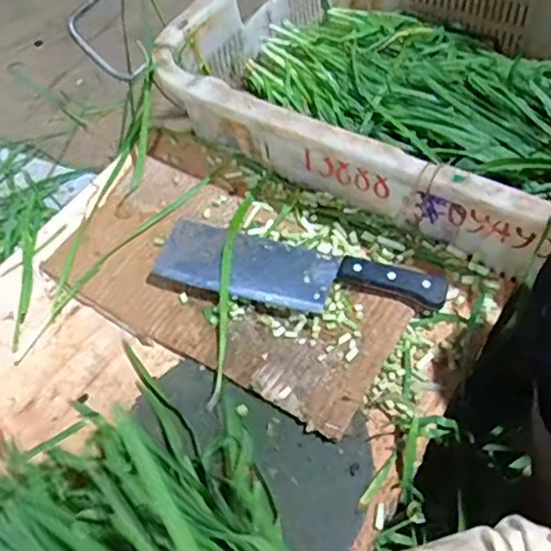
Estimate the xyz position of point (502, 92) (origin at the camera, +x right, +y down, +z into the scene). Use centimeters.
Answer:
(26.1, -20.9, 69.3)

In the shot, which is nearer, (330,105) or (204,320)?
(204,320)

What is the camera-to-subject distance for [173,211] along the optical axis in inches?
25.32

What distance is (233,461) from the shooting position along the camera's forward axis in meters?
0.480

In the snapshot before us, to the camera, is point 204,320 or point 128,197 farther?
point 128,197

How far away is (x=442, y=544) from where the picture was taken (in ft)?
1.036

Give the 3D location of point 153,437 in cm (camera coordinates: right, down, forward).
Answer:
(-10.0, 13.3, 50.7)

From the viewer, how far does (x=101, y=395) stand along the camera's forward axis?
21.39 inches

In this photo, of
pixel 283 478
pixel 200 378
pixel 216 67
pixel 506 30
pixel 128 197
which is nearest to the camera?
pixel 283 478

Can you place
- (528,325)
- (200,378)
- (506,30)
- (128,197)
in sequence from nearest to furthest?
(528,325) < (200,378) < (128,197) < (506,30)

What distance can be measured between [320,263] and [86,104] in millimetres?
760

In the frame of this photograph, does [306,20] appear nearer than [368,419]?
No

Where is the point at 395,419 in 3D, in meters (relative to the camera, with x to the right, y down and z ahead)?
(0.099, 0.118, 0.503)

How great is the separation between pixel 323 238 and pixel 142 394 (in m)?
0.225

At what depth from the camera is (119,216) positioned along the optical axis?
650 millimetres

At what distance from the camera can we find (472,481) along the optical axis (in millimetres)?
562

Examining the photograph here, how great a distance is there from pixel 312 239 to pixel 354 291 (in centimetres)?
7.5

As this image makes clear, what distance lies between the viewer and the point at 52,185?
102.0 cm

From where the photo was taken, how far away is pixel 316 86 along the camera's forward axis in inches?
27.77

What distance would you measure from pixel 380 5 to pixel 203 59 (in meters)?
0.343

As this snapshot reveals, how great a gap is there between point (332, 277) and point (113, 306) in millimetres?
212

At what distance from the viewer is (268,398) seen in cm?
51.9

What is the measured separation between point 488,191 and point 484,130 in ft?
0.630
